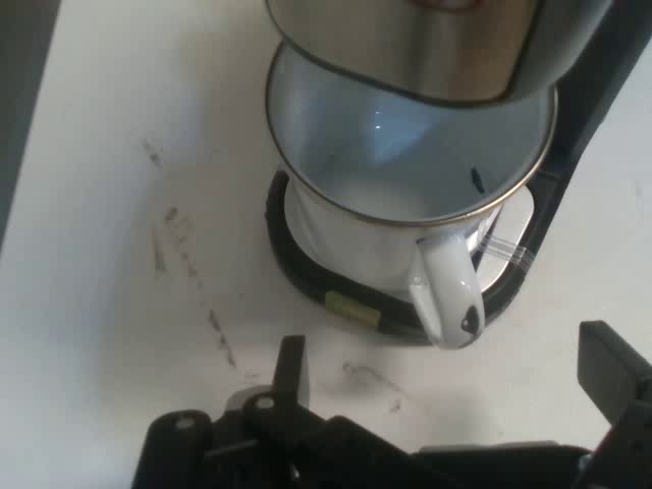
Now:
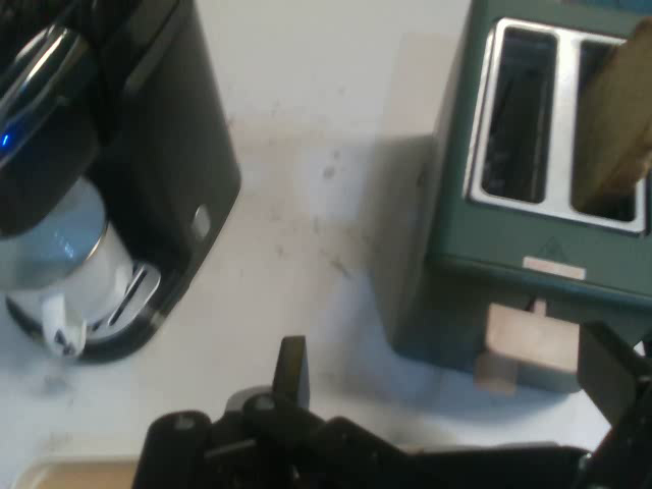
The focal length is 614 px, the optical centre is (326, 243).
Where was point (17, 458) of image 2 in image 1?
out of view
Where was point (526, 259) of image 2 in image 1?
out of view
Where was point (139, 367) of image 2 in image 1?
[499, 349]
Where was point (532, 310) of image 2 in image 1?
out of view
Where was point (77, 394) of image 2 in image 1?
[406, 395]
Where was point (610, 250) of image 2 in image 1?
out of view
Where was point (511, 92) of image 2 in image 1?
out of view
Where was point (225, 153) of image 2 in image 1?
out of view
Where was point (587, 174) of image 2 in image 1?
out of view
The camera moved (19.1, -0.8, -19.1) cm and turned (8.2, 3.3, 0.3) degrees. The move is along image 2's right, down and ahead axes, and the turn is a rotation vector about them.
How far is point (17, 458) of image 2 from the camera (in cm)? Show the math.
Same point in image 1: out of view, so can't triangulate
Depth by eye ~ 41.1 cm
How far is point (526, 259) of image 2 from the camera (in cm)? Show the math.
Same point in image 1: out of view, so can't triangulate
Depth by eye ~ 31.7 cm
